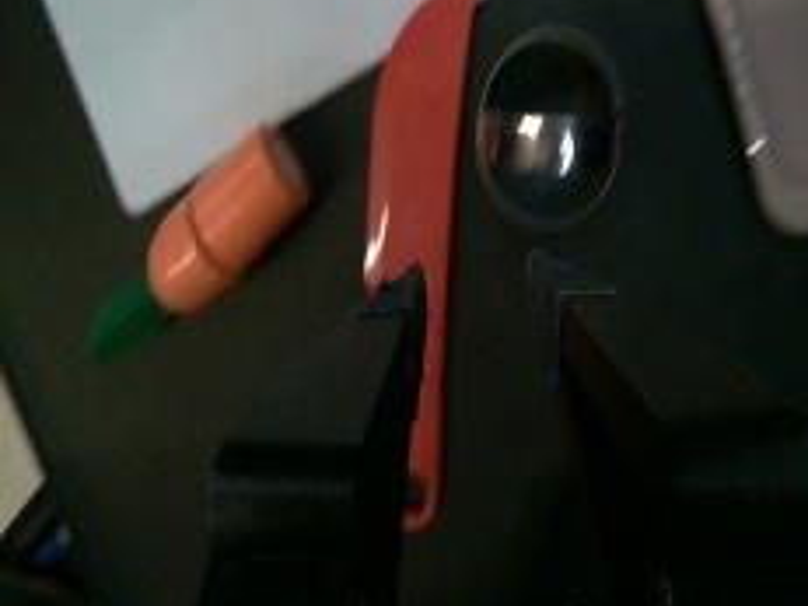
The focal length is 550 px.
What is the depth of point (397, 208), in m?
0.24
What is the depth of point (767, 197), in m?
0.22
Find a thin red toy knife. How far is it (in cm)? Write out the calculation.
Position in the image: (424, 71)
Opposite edges: (367, 248), (451, 254)
Apparent span = √((451 − 367)² + (254 − 248)²) = 84 px
True span ≈ 3.8 cm
Distance from the camera = focal length × true span ÷ apparent span = 550 × 3.8 ÷ 84 = 24.9 cm
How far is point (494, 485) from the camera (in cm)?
26.4
